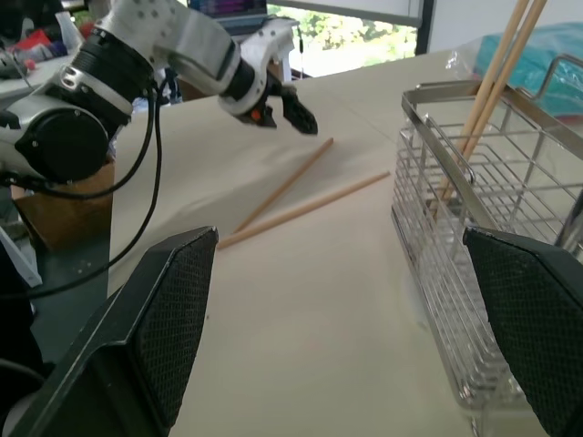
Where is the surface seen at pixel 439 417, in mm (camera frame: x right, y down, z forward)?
(97, 127, 228)

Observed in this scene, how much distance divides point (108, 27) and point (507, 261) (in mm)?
333

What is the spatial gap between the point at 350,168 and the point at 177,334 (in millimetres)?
416

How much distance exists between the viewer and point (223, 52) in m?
0.352

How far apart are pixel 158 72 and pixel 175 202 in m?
0.151

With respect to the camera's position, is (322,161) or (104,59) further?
(322,161)

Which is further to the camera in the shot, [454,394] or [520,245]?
[454,394]

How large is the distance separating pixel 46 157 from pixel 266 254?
7.90 inches

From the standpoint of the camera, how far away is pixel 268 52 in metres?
0.410

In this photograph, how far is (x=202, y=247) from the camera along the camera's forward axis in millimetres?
90

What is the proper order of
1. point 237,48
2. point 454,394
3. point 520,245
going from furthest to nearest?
point 237,48
point 454,394
point 520,245

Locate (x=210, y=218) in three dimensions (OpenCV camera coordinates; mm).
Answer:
(-86, -1, 408)

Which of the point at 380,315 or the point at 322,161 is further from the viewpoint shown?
the point at 322,161

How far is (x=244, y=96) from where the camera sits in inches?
15.65

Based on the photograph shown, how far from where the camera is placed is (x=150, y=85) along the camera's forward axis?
33.3cm

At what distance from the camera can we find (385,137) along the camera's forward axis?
1.714 feet

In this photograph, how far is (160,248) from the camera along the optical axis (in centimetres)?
7.8

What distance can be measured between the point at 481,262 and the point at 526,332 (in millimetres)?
24

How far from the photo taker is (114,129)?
0.315 metres

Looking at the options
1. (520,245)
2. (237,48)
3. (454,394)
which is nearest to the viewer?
(520,245)

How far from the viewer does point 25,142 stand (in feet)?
0.842

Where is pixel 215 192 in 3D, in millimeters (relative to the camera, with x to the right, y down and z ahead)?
(-88, -33, 445)

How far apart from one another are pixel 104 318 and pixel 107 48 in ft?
1.010
